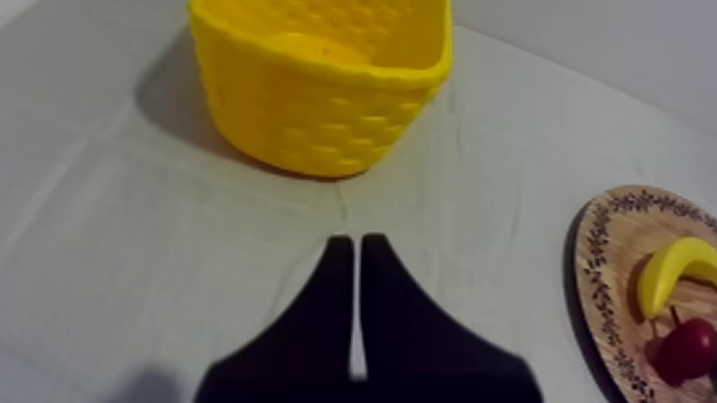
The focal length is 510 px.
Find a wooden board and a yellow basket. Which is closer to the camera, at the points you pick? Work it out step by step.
Wooden board: at (594, 291), depth ≈ 36.2 cm
Yellow basket: at (304, 109), depth ≈ 32.8 cm
Compare the depths: 32.8 < 36.2
Closer: yellow basket
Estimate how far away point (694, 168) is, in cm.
57.5
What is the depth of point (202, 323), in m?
0.279
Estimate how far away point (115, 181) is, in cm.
33.7
